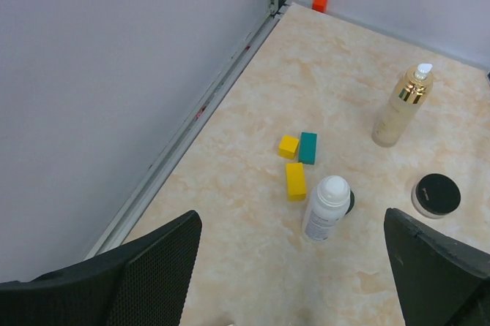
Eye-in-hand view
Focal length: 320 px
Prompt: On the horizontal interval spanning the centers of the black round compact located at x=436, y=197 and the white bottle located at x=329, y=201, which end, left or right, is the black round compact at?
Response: Right

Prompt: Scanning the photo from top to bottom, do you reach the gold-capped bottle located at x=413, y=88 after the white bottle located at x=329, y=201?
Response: No

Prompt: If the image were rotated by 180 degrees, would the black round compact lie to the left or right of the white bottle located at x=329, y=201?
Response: Left

